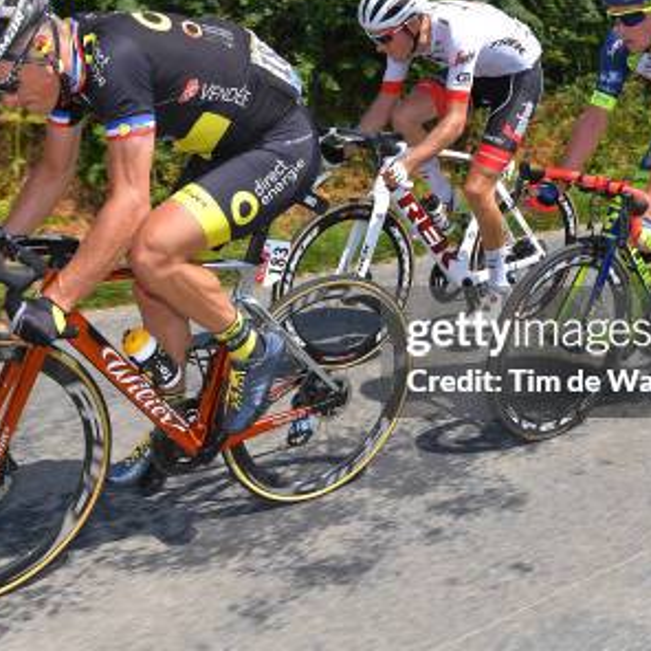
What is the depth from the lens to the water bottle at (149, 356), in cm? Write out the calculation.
Opposite edges: (125, 331), (181, 389)
Physical size across the view ≈ 29.2 cm
Apparent size = √((181 − 125)² + (389 − 331)²) = 81 px
Focal length ≈ 940 px
Distance = focal length × physical size / apparent size = 940 × 29.2 / 81 = 338.9 cm
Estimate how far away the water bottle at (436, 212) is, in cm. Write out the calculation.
Opposite edges: (430, 192), (444, 231)
Physical size across the view ≈ 24.7 cm
Apparent size = √((444 − 430)² + (231 − 192)²) = 41 px
Distance = focal length × physical size / apparent size = 940 × 24.7 / 41 = 566.3 cm
